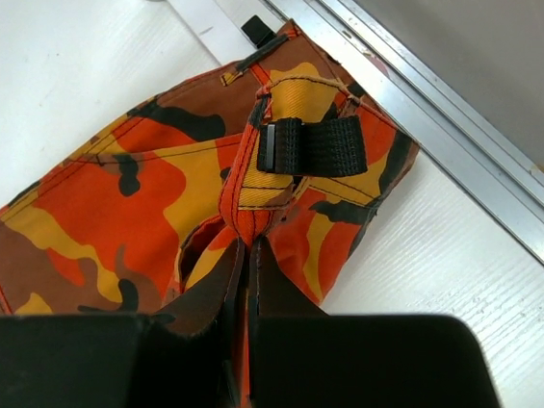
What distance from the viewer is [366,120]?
24.5 centimetres

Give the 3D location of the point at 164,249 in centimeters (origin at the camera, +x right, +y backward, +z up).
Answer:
(-8.5, -29.8, -3.6)

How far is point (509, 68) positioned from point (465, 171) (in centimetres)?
7.7

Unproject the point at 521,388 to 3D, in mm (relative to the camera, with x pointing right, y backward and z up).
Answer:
(172, -266, -128)

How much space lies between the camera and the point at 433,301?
0.915 ft

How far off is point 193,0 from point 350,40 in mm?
134

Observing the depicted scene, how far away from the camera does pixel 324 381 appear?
1.20 inches

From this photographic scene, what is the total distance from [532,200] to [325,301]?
0.171 metres

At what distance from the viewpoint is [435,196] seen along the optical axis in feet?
0.926

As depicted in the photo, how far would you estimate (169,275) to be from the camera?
30.1 centimetres

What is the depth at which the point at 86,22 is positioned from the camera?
0.344 meters

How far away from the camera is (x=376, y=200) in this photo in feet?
0.857

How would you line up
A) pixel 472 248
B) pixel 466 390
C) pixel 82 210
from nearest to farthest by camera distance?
pixel 466 390 → pixel 472 248 → pixel 82 210

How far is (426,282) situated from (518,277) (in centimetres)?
6.2

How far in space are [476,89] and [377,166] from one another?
10.3 cm

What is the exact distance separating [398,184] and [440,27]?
117mm

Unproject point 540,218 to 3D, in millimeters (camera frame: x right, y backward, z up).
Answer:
(197, -280, -11)

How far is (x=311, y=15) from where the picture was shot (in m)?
0.317

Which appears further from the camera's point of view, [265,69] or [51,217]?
[51,217]

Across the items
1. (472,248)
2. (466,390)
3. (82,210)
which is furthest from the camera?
(82,210)

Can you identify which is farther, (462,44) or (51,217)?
(51,217)

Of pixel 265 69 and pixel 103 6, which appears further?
pixel 103 6

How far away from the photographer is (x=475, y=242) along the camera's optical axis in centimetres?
27.6
